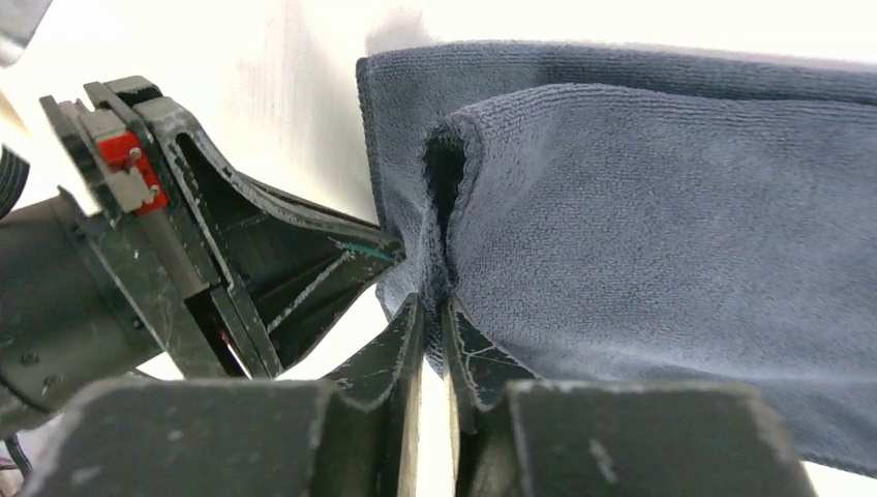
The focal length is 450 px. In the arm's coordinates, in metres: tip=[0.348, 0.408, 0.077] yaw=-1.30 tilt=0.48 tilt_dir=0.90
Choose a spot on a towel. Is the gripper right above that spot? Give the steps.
Towel: pixel (626, 192)
Spot straight below the gripper: (431, 300)
Error right in the image ≈ 0.061 m
Error up in the image ≈ 0.024 m
Image right, in the arm's axes = (cos(yaw), sin(yaw)) = (cos(-1.30), sin(-1.30)) = (0.267, -0.964)
Image up, in the arm's axes = (-sin(yaw), cos(yaw)) = (0.964, 0.267)
Move = error right × image right + error up × image up = 0.061 × (0.267, -0.964) + 0.024 × (0.964, 0.267) = (0.039, -0.052) m
Target = tip + move = (0.348, 0.408) + (0.039, -0.052) = (0.387, 0.356) m
Distance to move = √(0.039² + (-0.052)²) = 0.065 m
Lined up (within 0.02 m)? 0.065 ≥ 0.02, so no
